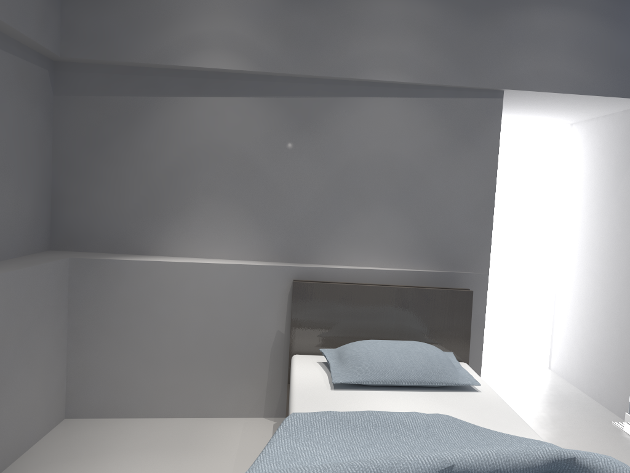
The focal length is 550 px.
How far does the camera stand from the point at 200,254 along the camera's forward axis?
10.7 ft

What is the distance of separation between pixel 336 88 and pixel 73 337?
205cm

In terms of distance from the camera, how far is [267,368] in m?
3.18

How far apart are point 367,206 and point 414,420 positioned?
4.95 ft

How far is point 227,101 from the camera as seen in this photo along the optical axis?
3.20 meters

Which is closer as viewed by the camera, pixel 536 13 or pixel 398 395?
pixel 398 395

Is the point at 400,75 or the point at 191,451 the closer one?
the point at 191,451

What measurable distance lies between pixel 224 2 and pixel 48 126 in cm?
123

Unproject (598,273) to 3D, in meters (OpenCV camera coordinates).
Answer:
(2.01, 0.26, 3.85)

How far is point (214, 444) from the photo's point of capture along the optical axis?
2819 millimetres

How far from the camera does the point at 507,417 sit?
7.57ft

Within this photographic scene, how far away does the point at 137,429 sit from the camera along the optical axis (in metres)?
2.95

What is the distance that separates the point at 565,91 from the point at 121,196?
270cm

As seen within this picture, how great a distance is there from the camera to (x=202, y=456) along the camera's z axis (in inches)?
106

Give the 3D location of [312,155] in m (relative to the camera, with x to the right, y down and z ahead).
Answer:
(-0.01, -0.48, 3.24)

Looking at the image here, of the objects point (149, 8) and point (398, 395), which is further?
point (149, 8)

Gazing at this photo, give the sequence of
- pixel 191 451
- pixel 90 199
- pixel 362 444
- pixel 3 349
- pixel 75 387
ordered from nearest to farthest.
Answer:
pixel 362 444
pixel 3 349
pixel 191 451
pixel 75 387
pixel 90 199

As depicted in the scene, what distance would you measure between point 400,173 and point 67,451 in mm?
2314

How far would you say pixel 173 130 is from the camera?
126 inches

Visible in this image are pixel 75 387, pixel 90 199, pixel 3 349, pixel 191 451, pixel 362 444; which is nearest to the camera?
pixel 362 444

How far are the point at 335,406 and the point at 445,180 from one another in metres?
1.59

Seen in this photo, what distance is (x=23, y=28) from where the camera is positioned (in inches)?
102

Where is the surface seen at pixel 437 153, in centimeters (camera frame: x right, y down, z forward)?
(73, -50, 327)
